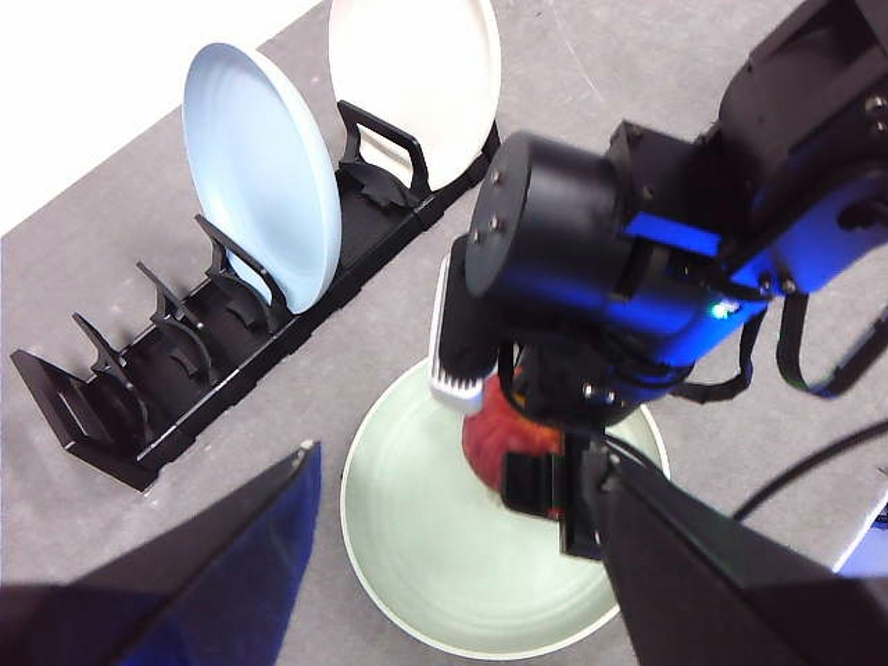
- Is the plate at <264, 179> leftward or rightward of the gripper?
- Left.
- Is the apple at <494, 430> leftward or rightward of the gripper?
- Right.
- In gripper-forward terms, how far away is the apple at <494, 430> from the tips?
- About 0.188 meters.
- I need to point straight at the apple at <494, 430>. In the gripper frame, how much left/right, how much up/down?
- Right: 0.022 meters, down: 0.098 meters.
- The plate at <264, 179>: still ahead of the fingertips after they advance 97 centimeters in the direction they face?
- No.
